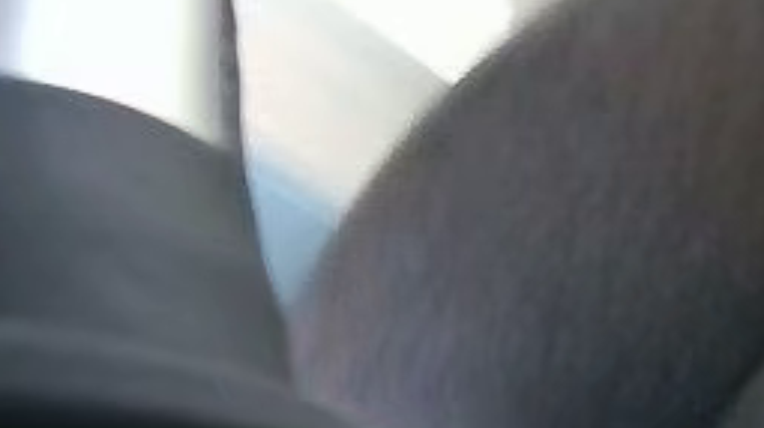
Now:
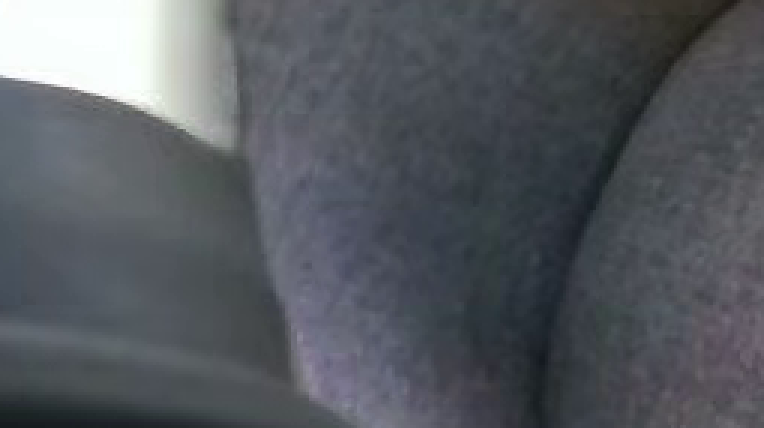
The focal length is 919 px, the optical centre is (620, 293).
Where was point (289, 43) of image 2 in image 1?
[471, 236]
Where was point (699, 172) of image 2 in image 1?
out of view
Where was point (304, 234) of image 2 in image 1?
[445, 401]
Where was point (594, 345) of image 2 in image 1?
out of view
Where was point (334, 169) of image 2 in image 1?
[486, 347]
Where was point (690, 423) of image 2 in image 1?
out of view
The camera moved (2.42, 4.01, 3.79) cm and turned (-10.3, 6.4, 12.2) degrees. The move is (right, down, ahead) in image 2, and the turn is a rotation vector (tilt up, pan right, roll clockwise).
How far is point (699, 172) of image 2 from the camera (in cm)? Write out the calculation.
In image 1: out of view, so can't triangulate
Depth by eye ≈ 70.1 cm
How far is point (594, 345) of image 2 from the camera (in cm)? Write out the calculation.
In image 1: out of view, so can't triangulate
Depth by eye ≈ 75.5 cm
